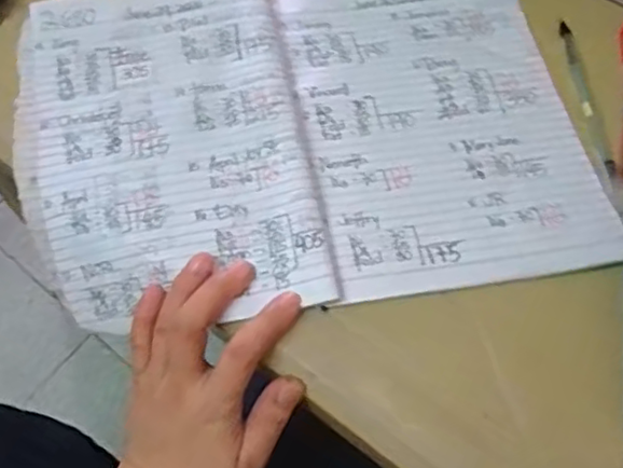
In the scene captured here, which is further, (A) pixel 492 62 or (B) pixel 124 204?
(A) pixel 492 62

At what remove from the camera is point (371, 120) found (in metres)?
0.459

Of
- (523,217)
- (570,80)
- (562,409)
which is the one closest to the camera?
(562,409)

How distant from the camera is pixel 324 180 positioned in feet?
1.440

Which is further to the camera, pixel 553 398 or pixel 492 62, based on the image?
pixel 492 62

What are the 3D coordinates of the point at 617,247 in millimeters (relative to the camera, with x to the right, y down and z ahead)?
(184, 5, 429)

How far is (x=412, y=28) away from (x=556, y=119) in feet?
0.396

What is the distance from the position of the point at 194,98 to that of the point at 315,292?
0.154m

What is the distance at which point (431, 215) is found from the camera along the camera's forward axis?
43.6cm

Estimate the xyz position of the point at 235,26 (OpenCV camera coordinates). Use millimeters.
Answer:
(-54, -148, 459)

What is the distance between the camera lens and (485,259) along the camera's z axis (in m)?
0.426

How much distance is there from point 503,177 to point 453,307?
3.85 inches

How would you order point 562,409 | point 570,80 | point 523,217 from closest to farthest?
point 562,409
point 523,217
point 570,80

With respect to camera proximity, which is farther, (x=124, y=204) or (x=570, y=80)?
(x=570, y=80)

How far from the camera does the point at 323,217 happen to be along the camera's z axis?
0.419 metres

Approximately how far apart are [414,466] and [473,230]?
0.142m

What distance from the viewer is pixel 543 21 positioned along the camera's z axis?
500mm

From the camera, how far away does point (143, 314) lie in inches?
16.01

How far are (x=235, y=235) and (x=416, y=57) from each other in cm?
19.1

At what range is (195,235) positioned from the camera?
0.413 metres

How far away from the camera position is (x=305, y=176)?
424 mm

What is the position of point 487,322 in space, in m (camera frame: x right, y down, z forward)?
(0.101, 0.049, 0.412)

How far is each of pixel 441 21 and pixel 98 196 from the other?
0.283m
